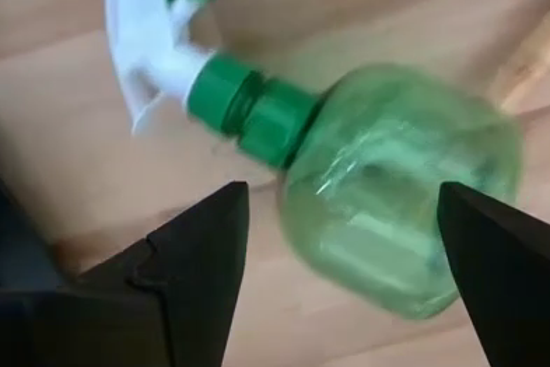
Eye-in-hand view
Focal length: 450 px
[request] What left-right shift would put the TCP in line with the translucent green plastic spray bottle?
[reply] 1.0 centimetres to the right.
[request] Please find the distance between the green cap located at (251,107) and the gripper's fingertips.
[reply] 7.2 centimetres.
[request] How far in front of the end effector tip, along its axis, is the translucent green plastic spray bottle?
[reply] 4.4 centimetres.
